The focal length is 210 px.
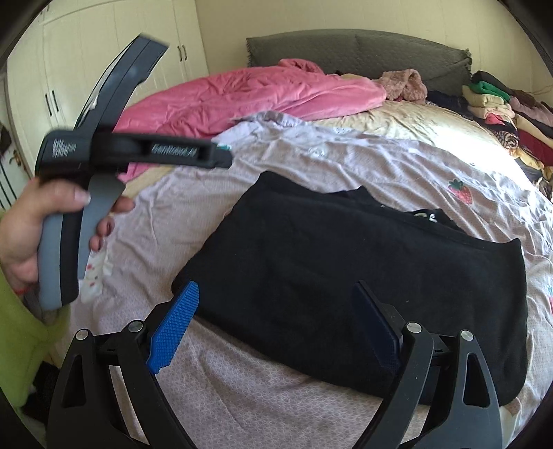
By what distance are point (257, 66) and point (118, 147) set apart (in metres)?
2.231

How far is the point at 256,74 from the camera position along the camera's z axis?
80.9cm

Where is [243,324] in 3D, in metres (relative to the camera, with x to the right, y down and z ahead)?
(-0.028, 0.090, 0.178)

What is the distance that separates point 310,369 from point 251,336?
0.195ft

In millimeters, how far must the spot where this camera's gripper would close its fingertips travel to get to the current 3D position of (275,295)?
61

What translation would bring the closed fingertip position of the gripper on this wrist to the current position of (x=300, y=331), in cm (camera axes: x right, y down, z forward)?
(2.2, 5.4, 3.7)

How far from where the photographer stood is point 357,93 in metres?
0.747

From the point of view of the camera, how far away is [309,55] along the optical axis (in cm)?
145.2

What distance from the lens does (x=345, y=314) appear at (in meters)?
0.163

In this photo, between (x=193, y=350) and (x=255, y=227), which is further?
(x=255, y=227)

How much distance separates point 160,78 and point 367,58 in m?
2.034

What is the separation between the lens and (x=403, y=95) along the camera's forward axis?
1.055 m

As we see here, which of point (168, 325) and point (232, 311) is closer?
point (168, 325)

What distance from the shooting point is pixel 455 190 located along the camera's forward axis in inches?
11.55

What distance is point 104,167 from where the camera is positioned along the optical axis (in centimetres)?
10.5

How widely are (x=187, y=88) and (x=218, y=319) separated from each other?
3.362 ft

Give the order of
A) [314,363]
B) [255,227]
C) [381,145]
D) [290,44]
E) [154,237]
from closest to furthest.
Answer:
[314,363]
[255,227]
[154,237]
[381,145]
[290,44]

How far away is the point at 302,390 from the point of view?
134 mm

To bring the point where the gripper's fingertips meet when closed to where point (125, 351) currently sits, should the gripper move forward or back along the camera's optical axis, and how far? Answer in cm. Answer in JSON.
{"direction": "back", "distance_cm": 7.8}

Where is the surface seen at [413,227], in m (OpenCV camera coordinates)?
(0.177, 0.001, 0.230)

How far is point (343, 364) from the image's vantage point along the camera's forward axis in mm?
143

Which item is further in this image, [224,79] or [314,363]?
[224,79]

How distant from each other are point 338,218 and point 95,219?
247 millimetres

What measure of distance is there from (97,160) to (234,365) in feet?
0.620

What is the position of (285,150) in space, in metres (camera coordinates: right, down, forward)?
(0.024, -0.165, 0.437)

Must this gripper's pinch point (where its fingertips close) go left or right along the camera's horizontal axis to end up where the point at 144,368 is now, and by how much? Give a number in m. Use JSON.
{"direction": "left", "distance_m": 0.042}

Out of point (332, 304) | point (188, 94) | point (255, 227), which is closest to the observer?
point (332, 304)
